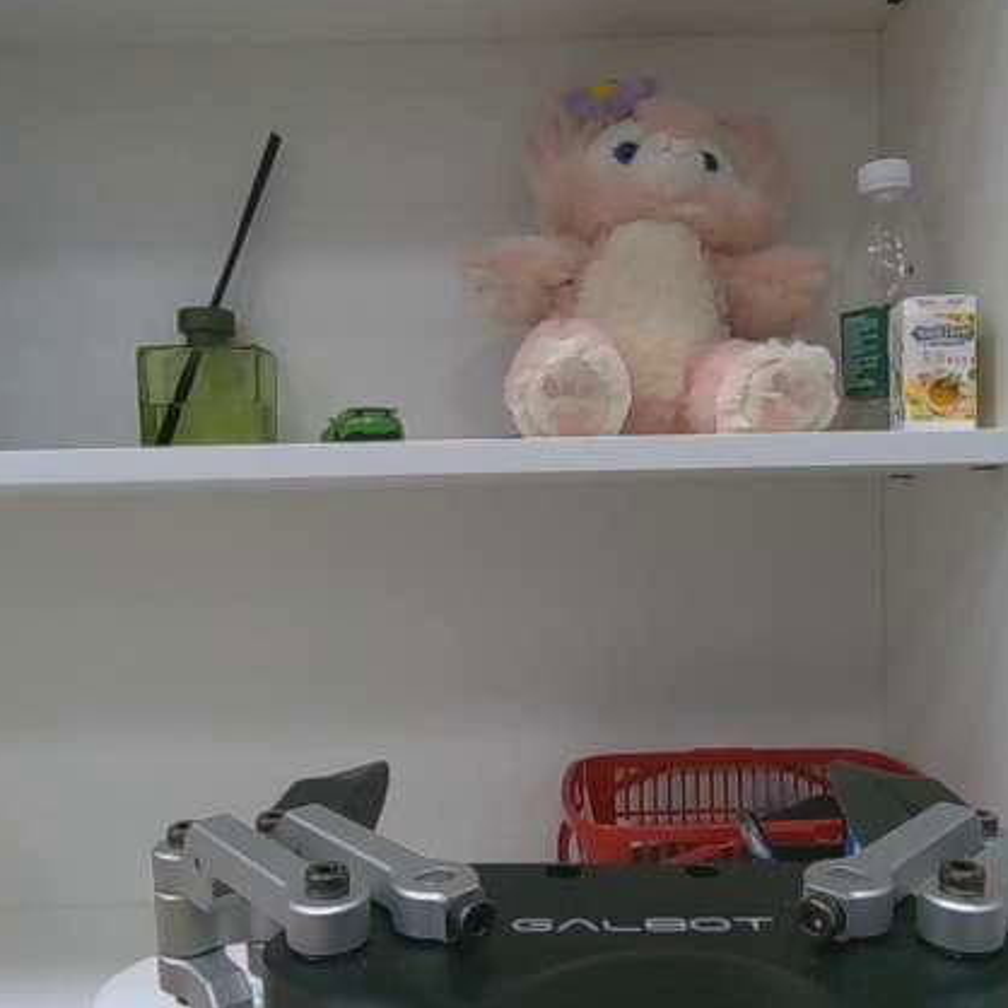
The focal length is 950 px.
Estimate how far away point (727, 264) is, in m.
0.643
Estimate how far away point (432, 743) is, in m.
0.742
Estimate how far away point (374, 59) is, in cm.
70.9
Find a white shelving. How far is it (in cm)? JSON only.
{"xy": [396, 464], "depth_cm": 49.7}
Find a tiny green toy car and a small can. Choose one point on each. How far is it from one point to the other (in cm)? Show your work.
Tiny green toy car: pixel (370, 423), depth ≈ 53.1 cm
Small can: pixel (932, 331), depth ≈ 53.3 cm
Difference across the image ≈ 32.0 cm
Depth difference = 53.3 − 53.1 = 0.2 cm
Straight-line distance = √(difference across the image² + depth difference²) = √(32.0² + 0.2²) = 32.0 cm
